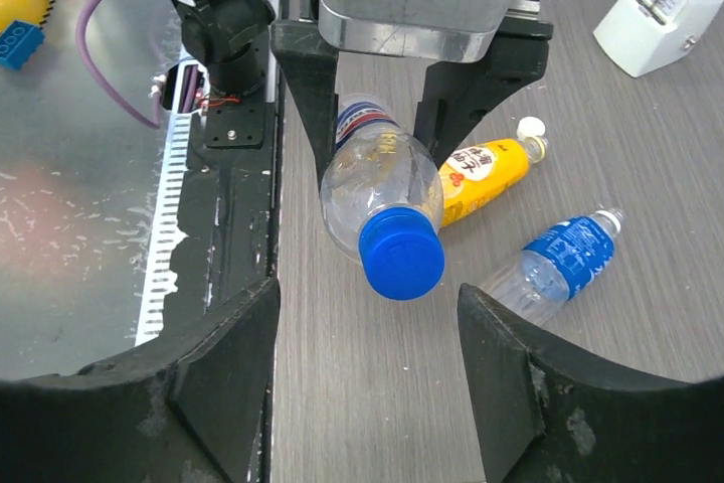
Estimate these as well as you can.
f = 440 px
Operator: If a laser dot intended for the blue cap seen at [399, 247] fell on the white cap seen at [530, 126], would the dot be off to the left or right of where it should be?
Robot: Right
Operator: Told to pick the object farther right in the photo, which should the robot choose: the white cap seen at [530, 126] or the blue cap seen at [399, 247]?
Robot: The white cap
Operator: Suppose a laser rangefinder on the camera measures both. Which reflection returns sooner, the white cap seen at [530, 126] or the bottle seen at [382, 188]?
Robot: The bottle
